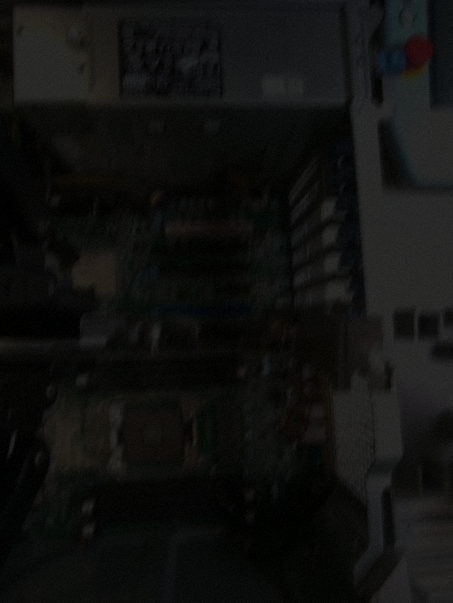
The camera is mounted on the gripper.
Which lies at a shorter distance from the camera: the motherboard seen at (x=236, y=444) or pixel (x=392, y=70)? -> pixel (x=392, y=70)
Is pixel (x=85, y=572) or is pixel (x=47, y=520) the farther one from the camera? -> pixel (x=47, y=520)
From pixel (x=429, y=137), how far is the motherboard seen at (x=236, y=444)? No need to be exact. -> approximately 37 centimetres
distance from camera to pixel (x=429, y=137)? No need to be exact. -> approximately 38 centimetres
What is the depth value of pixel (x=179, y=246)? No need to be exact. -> approximately 37 centimetres
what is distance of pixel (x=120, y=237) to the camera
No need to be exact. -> approximately 37 centimetres
